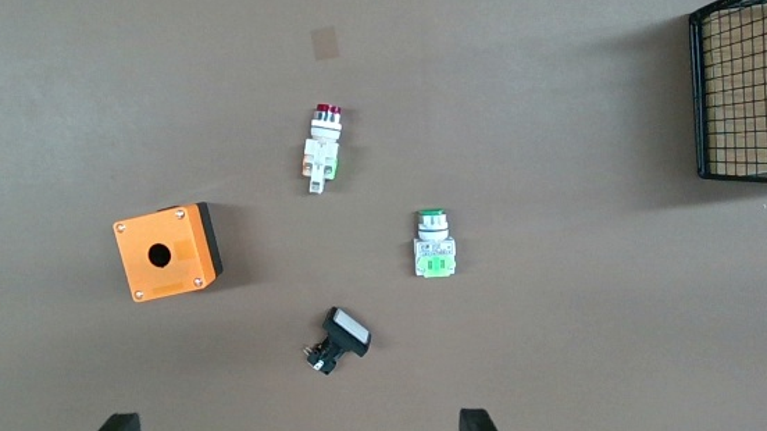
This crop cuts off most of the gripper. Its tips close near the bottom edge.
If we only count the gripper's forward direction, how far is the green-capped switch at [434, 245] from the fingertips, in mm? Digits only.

350

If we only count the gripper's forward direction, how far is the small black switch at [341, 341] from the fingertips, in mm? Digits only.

351

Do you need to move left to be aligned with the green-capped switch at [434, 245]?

no

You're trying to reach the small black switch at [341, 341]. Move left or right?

right

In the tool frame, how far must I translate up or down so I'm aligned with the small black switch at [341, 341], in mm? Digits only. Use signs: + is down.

86

